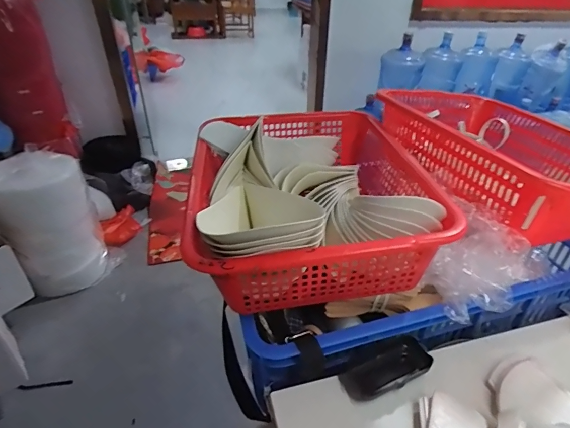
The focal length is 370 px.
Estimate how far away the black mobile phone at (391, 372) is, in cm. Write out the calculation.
Edges: (342, 384), (424, 349)
Real size across the view: about 11.5 cm
Size in the image = sqrt((424 - 342)^2 + (384 - 349)^2) = 89 px
Distance = focal length * real size / size in the image = 370 * 11.5 / 89 = 47.8 cm
